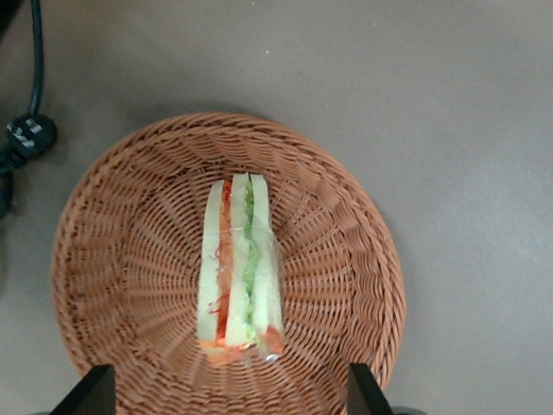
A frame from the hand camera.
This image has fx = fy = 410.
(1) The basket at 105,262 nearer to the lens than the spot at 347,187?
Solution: No.
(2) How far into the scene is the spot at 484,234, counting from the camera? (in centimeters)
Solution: I'd estimate 33.1 cm.
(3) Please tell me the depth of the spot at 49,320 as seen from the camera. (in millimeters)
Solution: Depth: 425 mm.
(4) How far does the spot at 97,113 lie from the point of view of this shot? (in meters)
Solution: Looks like 0.387 m.
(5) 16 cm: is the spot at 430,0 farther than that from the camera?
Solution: Yes.
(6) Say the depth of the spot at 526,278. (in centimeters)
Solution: 32.9 cm or so.
